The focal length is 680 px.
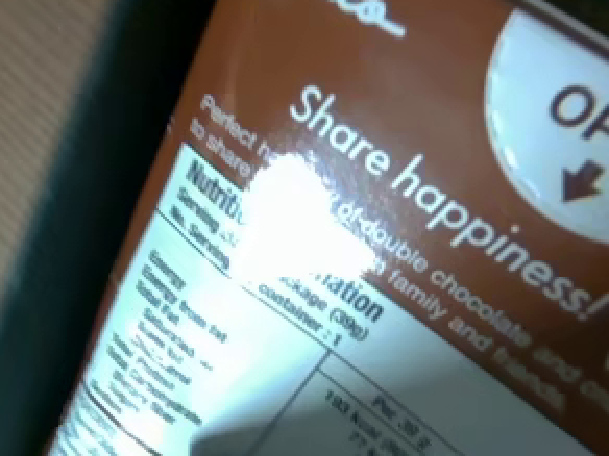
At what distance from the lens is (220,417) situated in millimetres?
91

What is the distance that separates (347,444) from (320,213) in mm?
30

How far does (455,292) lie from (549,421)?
1.8 cm

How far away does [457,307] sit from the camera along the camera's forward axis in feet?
0.259

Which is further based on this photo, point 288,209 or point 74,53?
point 74,53

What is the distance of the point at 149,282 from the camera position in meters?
0.091

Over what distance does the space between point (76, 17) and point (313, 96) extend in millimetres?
105

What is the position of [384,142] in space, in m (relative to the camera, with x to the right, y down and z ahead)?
(0.008, -0.009, 0.078)

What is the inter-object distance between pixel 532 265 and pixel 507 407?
1.7 cm

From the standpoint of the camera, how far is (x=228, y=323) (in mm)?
87

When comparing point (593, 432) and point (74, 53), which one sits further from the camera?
point (74, 53)

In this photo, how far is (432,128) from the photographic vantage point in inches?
2.99

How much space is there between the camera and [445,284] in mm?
79

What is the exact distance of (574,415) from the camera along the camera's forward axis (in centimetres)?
7.8

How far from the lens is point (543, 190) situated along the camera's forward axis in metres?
0.074

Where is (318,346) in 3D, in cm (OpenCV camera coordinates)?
(0.1, 1.5, 8.4)

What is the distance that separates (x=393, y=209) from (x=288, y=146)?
0.55 inches

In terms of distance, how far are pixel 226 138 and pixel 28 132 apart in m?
0.113

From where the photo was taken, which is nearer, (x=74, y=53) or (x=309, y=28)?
(x=309, y=28)

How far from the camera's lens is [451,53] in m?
0.074

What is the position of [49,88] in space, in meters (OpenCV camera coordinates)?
(-0.066, -0.036, 0.168)
